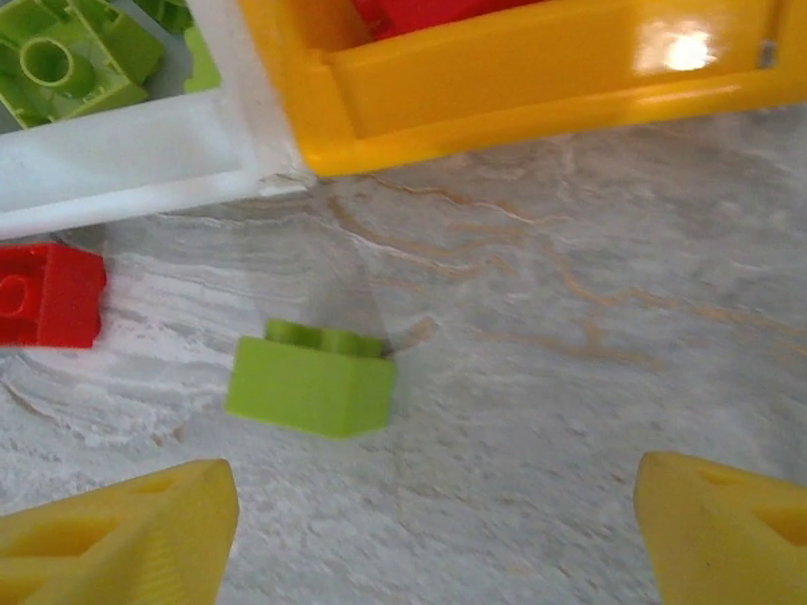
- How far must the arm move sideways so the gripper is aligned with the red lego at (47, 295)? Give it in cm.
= left 11.6
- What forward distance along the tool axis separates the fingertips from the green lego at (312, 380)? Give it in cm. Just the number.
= 3.1
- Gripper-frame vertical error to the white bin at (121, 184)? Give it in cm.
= up 3.7
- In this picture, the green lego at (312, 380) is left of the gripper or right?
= left
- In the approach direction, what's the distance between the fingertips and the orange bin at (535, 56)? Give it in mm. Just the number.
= 48
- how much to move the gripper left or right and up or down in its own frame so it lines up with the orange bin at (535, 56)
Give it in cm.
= right 2.1, up 6.9
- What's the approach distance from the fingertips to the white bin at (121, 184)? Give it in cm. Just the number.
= 6.9
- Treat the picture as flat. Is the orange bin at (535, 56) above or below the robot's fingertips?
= above
